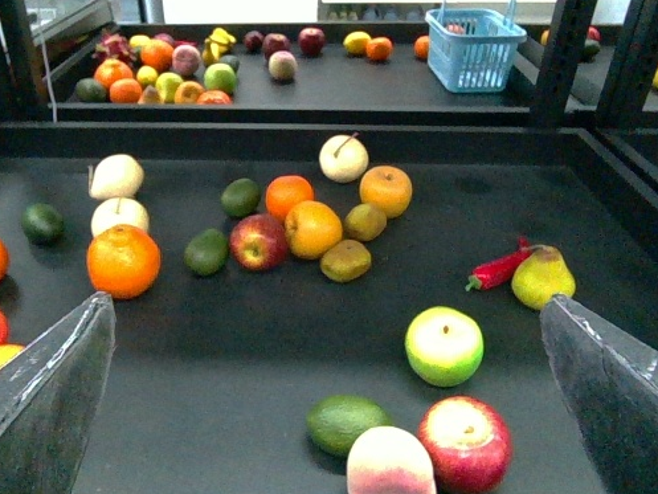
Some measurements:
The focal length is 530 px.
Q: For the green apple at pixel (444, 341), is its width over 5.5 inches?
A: no
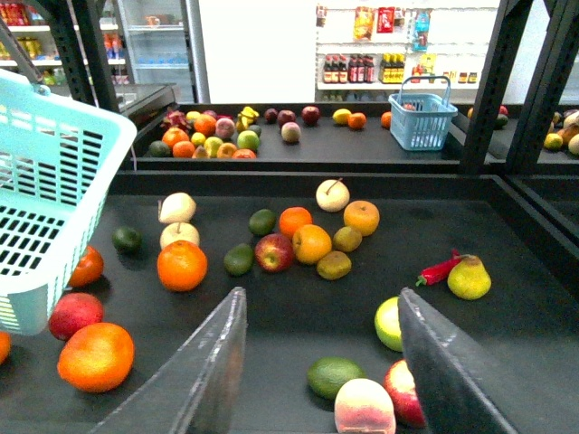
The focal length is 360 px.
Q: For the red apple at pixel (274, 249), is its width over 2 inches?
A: yes
